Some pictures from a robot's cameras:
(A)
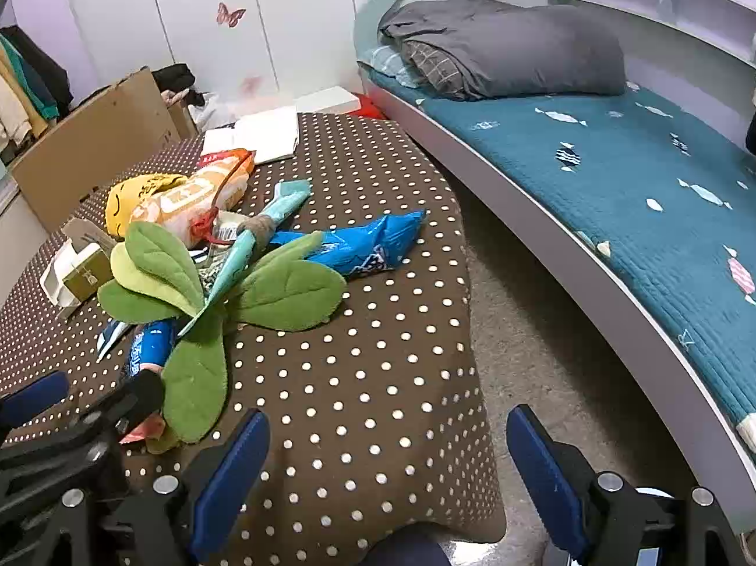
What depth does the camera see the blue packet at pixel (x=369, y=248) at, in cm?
17.6
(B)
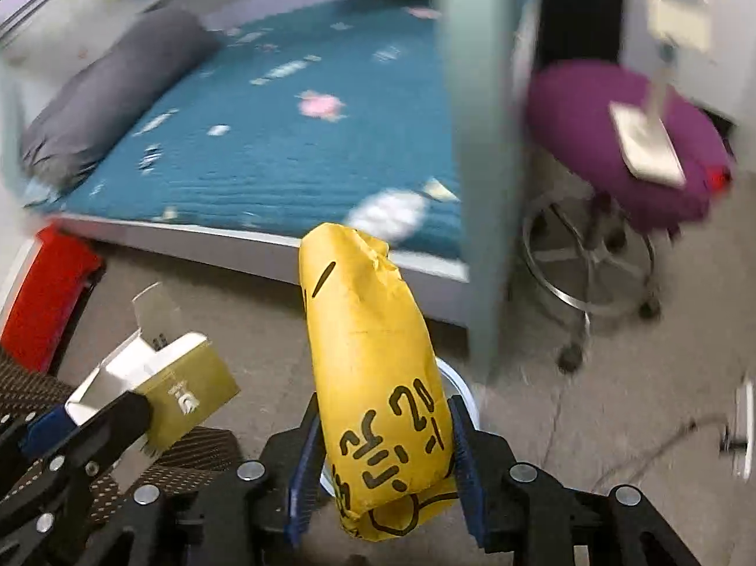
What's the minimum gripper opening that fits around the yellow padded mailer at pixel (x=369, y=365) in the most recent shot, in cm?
3.5
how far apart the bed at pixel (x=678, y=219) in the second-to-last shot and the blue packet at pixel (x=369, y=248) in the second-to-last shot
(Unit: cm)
76.0
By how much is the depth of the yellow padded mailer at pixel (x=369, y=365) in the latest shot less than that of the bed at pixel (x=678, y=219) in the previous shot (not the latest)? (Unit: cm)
47.2
